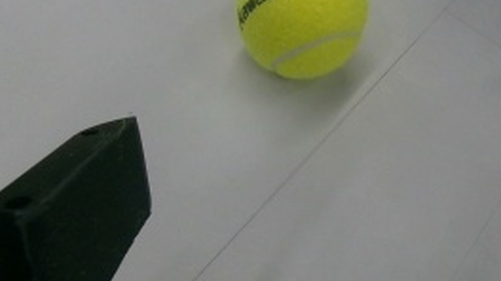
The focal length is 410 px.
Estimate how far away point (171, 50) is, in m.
0.235
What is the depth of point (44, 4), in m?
0.239
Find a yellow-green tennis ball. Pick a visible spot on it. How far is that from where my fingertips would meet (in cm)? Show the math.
Where the fingertips would meet: at (323, 155), depth ≈ 10.8 cm
Yellow-green tennis ball: at (300, 4), depth ≈ 18.2 cm
Forward = object depth − fingertip depth = 18.2 − 10.8 = 7.4 cm
Right of the fingertips ≈ -0.7 cm
Down from the fingertips ≈ -7.0 cm
Total distance = √(forward² + right² + down²) = √(7.4² + (-0.7)² + (-7.0)²) = 10.2 cm
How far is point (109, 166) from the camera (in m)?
0.079
